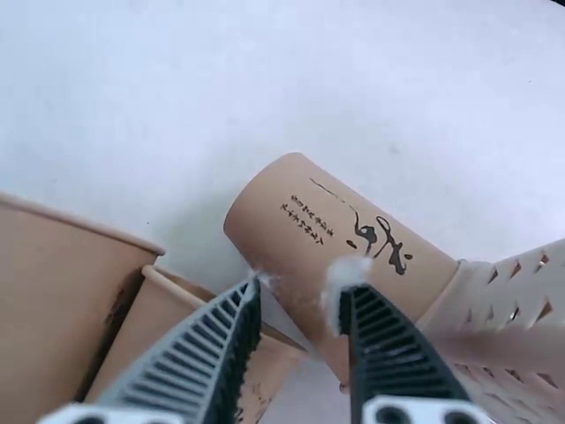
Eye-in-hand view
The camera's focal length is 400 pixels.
For point x=85, y=366 versus point x=73, y=199, the deeper object is point x=73, y=199.
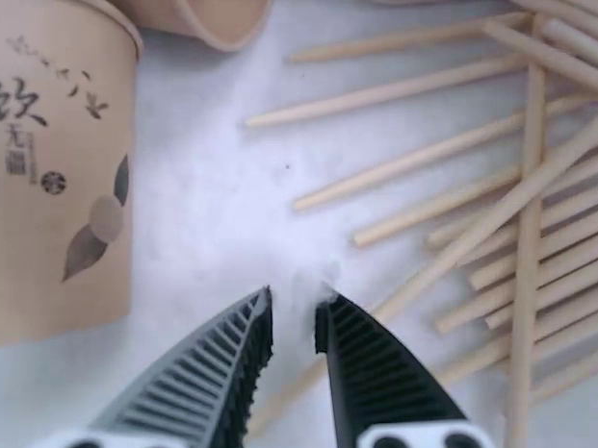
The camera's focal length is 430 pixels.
For point x=39, y=233 versus point x=171, y=112, the deeper object is point x=171, y=112.
